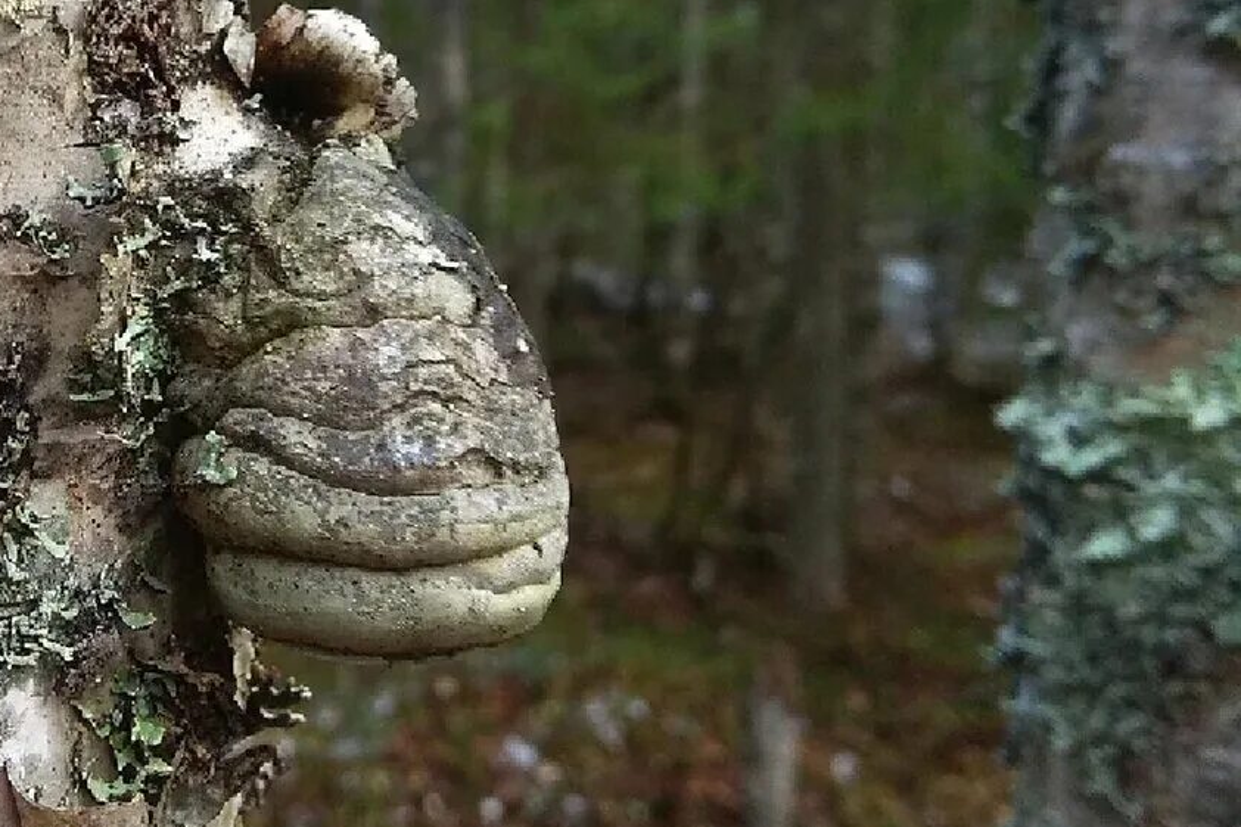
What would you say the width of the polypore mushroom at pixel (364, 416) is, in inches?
2.5 in
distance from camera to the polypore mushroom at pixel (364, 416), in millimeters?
333 mm
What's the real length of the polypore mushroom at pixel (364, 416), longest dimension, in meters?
0.110 m
